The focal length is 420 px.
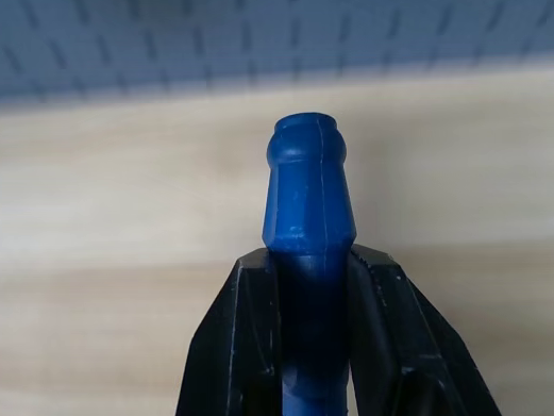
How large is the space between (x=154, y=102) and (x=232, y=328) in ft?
0.692

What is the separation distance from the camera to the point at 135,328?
0.615 ft

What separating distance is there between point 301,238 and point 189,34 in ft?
0.550

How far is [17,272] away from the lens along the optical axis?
20.9 cm

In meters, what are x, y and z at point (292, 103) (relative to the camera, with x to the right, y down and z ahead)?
(0.009, -0.059, 0.239)

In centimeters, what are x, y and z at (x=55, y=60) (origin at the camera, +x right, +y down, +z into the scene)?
(-12.3, -8.2, 23.3)

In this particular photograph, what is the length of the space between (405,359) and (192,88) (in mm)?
221

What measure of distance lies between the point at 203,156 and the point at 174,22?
6.8 cm

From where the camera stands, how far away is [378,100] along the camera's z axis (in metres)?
0.234

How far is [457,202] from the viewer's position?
0.658ft

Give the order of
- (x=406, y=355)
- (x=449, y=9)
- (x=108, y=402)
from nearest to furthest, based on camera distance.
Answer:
(x=406, y=355) → (x=108, y=402) → (x=449, y=9)

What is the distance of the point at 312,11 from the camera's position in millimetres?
207

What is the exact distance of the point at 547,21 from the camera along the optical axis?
0.212 meters

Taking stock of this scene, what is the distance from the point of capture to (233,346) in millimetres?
65

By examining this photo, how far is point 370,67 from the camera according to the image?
0.238m

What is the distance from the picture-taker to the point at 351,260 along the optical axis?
0.299 ft

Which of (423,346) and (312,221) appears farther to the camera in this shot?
(312,221)

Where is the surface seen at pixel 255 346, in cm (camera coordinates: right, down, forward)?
(-0.3, 2.2, 6.5)

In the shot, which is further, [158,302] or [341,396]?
[158,302]

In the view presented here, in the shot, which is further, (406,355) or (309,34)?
(309,34)

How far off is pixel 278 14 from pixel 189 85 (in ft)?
0.230

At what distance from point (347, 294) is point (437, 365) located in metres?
0.029

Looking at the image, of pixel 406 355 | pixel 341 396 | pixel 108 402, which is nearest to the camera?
pixel 406 355
